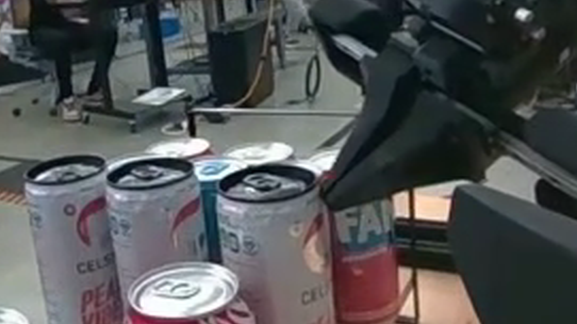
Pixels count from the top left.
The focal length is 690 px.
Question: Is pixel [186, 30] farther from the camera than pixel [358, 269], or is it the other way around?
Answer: pixel [186, 30]

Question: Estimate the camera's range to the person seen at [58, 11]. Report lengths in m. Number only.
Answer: 4.293

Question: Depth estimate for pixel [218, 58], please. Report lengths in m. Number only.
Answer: 4.560

